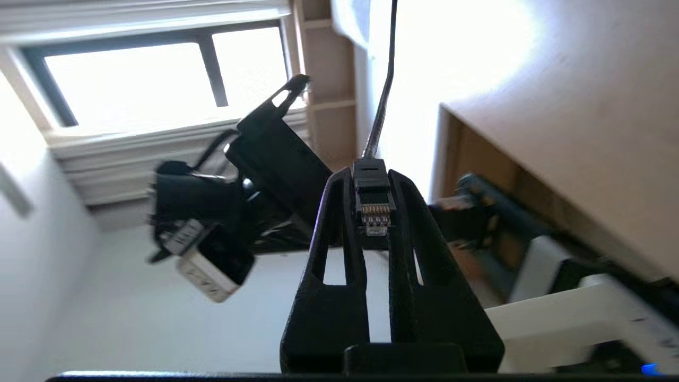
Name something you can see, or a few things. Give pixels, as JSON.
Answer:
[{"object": "ethernet cable", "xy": [373, 204]}]

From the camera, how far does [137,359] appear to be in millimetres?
1818

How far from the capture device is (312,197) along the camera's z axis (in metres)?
0.278

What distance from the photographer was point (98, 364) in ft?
5.967

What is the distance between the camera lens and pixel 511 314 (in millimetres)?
369

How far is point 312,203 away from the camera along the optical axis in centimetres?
27.8

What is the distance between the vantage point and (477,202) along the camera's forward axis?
0.634 m

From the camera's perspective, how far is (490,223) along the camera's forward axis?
0.633 metres

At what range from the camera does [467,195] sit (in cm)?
65.6
